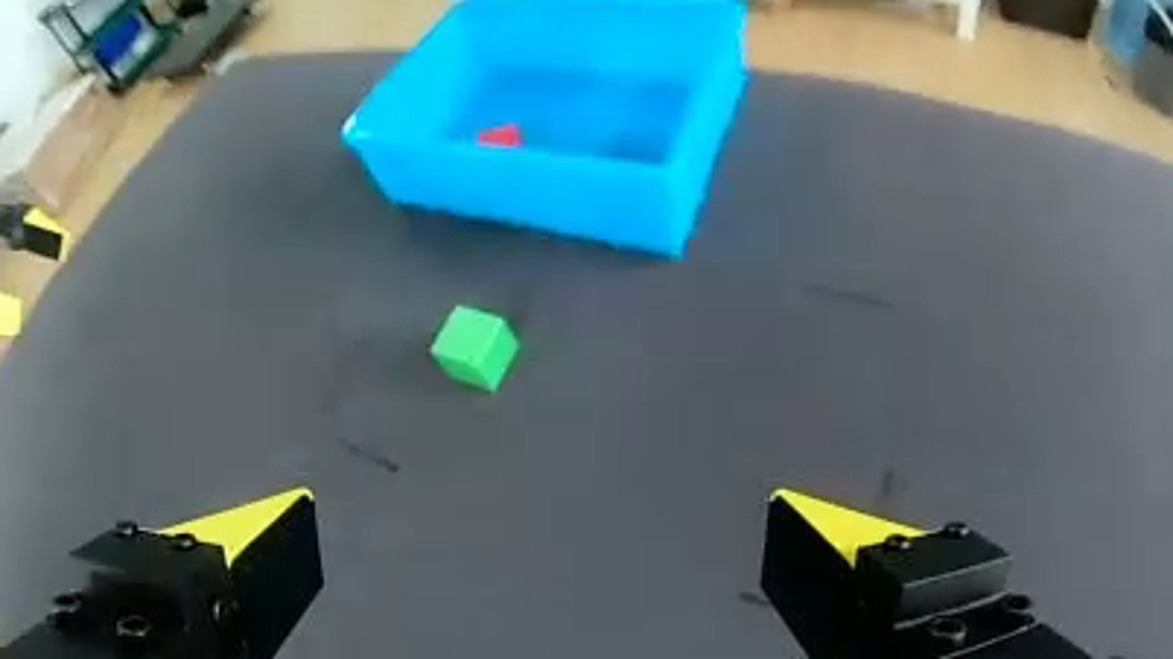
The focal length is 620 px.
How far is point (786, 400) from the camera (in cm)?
28.2
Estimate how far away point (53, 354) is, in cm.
45.5
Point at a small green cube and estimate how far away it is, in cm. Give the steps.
Location: (477, 345)
Edge pixels: (437, 327), (511, 363)
Size in pixels = √((511 - 437)² + (363 - 327)²) = 82 px
Physical size ≈ 4.3 cm
Depth = focal length · physical size / size in pixels = 620 · 4.3 / 82 = 32.5 cm
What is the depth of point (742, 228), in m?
0.34
